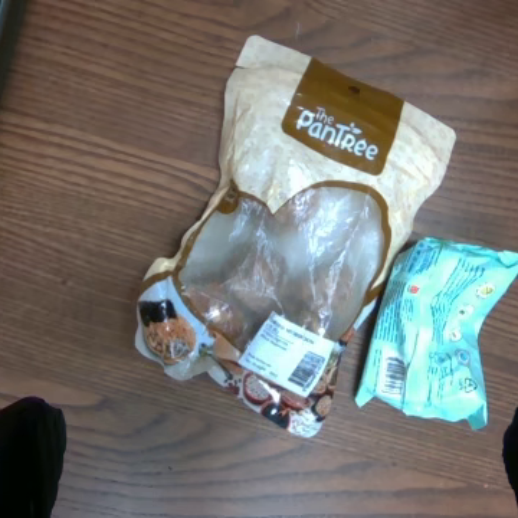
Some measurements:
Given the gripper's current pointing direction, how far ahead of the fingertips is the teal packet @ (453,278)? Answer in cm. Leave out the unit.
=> 18.2
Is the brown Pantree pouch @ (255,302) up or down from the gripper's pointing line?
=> down
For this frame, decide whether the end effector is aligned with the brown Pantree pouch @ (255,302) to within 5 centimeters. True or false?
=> false
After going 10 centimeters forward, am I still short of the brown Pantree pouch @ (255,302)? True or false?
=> true
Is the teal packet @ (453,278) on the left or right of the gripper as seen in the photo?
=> right
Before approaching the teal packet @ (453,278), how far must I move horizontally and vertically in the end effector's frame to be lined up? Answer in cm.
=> right 10.7, down 6.4
